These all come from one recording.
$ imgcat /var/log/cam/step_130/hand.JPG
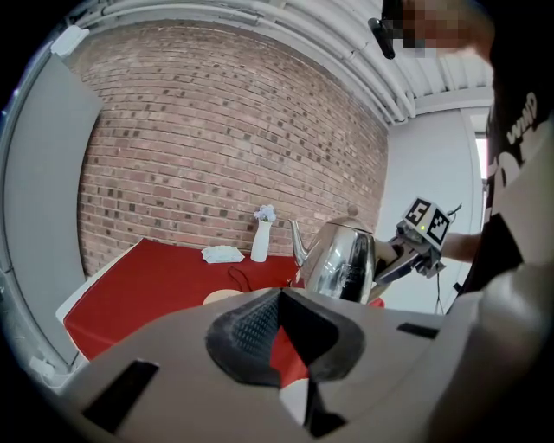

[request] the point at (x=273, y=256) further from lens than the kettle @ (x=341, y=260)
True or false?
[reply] true
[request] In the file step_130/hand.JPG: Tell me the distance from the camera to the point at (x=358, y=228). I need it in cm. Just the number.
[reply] 20.3
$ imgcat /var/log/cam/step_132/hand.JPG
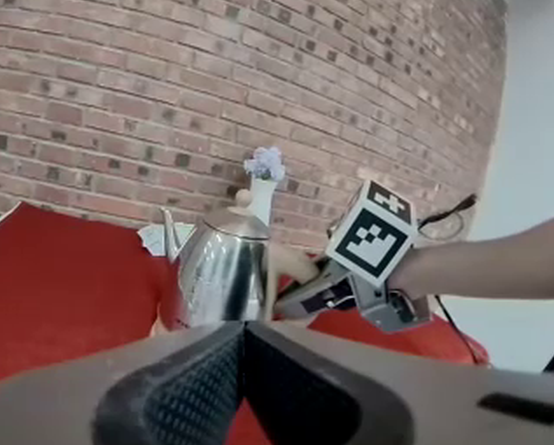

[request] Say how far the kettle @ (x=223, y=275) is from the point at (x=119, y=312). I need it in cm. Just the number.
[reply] 23.0
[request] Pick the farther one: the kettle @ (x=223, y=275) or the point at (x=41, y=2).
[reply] point at (x=41, y=2)
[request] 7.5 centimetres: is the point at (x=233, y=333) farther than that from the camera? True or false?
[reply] true
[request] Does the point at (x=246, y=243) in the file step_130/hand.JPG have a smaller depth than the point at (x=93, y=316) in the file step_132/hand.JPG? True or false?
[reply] false
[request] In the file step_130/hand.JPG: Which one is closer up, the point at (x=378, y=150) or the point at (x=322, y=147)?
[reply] point at (x=322, y=147)
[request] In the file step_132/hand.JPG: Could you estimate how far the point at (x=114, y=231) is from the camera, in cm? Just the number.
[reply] 64.8
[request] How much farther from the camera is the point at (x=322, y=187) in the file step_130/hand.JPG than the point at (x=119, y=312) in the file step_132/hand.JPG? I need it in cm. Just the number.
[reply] 59.5
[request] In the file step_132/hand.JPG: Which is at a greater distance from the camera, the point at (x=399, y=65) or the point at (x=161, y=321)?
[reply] point at (x=399, y=65)
